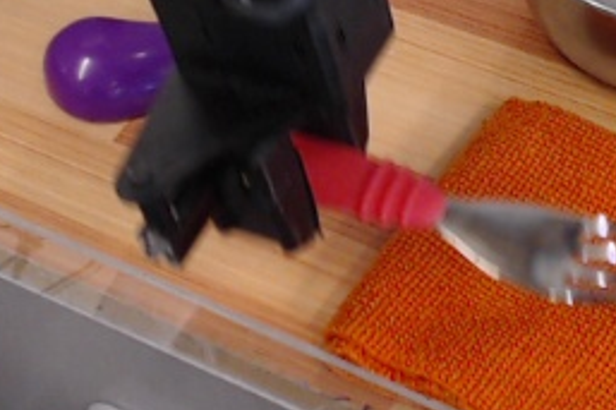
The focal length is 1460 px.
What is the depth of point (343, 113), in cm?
38.7
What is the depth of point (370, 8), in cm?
32.9
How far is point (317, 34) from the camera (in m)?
0.31
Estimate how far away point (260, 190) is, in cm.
34.7
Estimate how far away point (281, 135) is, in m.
0.35
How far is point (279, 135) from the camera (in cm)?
34.7
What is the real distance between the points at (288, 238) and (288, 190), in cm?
1.8
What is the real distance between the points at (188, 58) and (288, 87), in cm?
2.7
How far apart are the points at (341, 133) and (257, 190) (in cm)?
5.3
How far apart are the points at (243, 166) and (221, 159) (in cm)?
0.6
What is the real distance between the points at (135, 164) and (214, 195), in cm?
2.6
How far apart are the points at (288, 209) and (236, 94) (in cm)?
4.1
